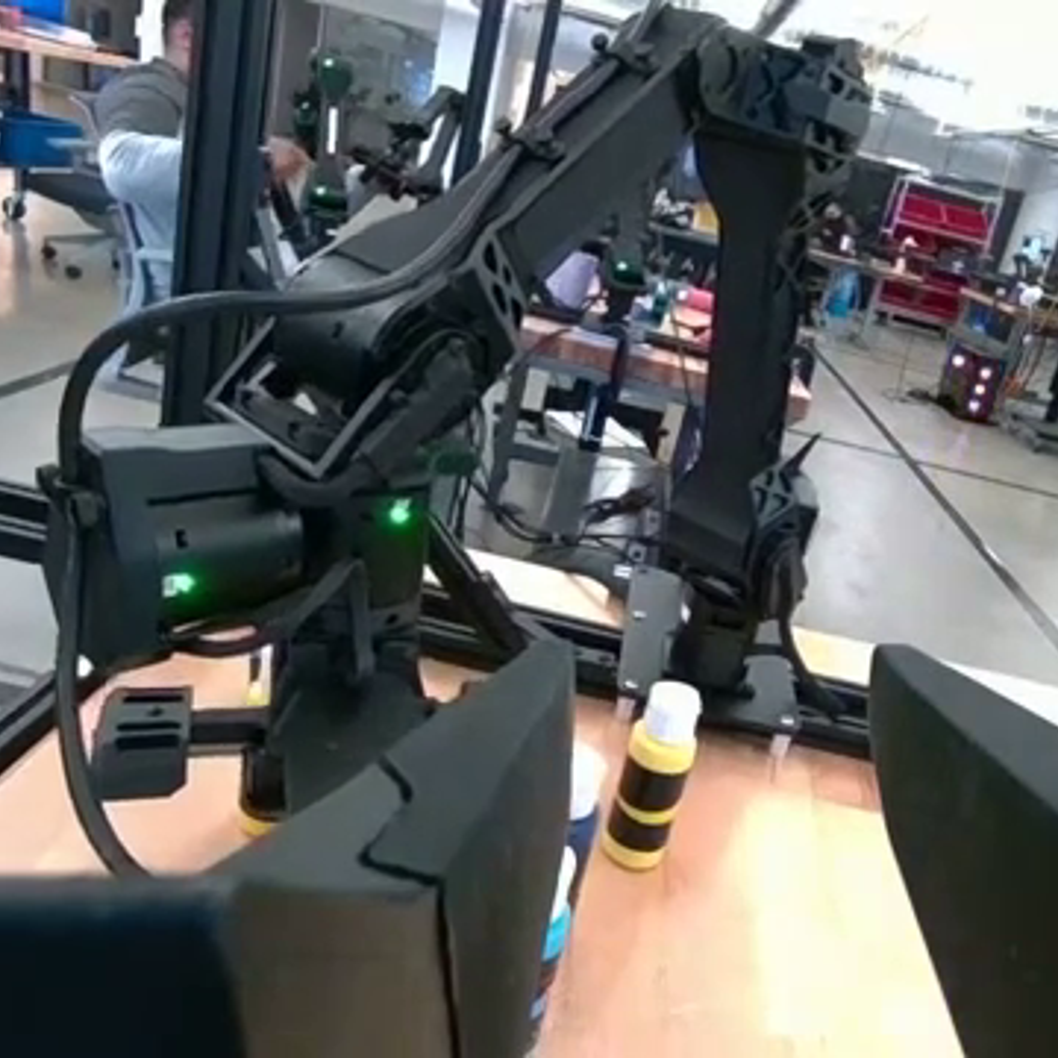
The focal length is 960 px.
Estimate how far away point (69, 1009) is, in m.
0.034
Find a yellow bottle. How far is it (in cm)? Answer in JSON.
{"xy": [662, 745], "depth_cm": 47.8}
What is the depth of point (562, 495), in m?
3.016
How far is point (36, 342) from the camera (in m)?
3.422
